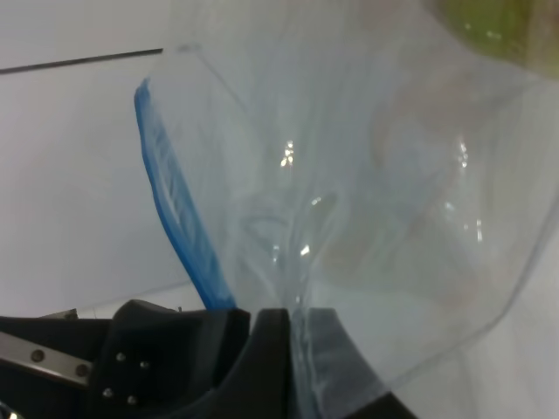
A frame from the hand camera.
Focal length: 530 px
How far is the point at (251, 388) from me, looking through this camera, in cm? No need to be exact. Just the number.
8
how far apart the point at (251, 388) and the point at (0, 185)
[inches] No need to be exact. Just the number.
21
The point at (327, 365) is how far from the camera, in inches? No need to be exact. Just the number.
4
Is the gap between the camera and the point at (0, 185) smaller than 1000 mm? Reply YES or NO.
YES
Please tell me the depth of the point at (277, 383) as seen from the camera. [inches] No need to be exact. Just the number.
3
